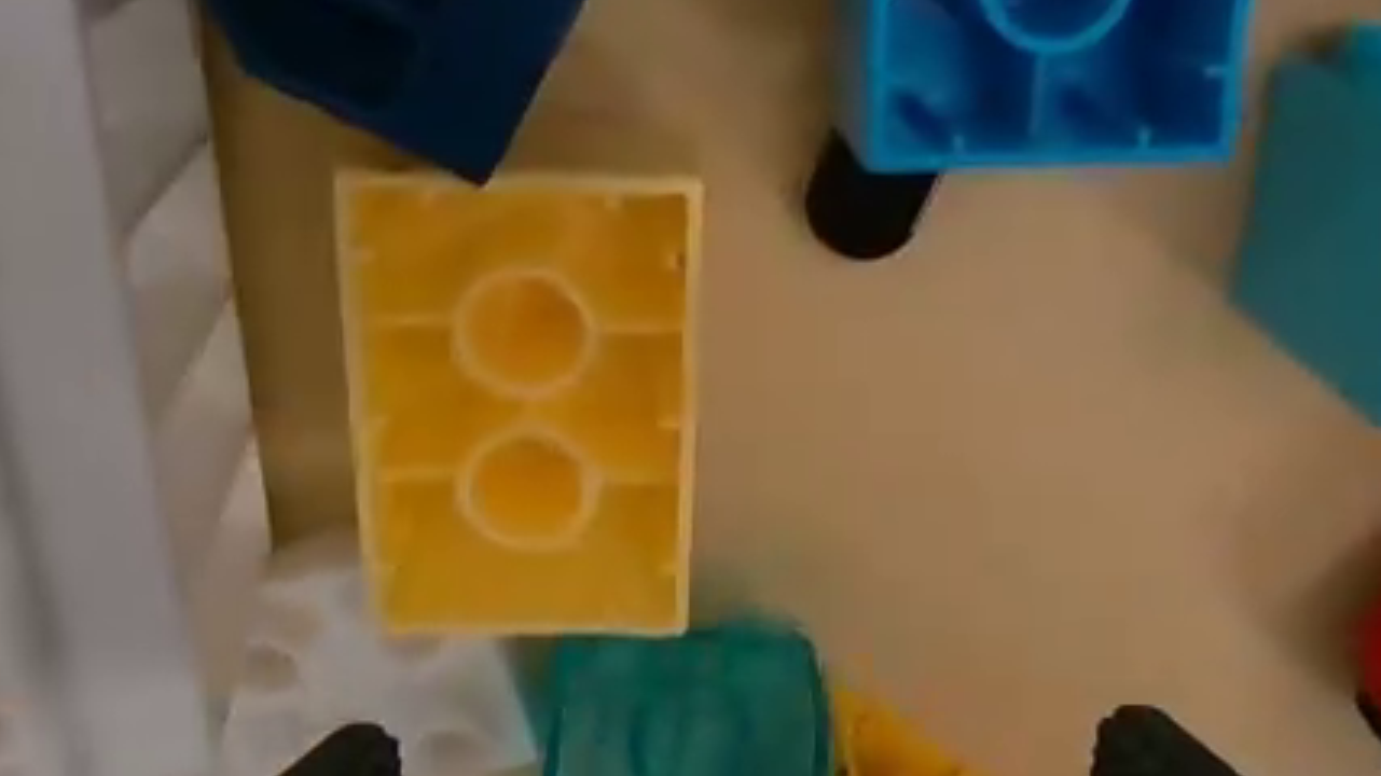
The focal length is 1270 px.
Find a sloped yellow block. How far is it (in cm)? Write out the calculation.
Pixel: (519, 308)
Edge pixels: (353, 401), (693, 406)
Apparent size = √((693 − 353)² + (406 − 401)²) = 340 px
Real size ≈ 3.2 cm
Distance = focal length × real size / apparent size = 1270 × 3.2 / 340 = 12.0 cm
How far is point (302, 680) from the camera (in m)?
0.147
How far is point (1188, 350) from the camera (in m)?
0.149
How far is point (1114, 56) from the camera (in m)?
0.110
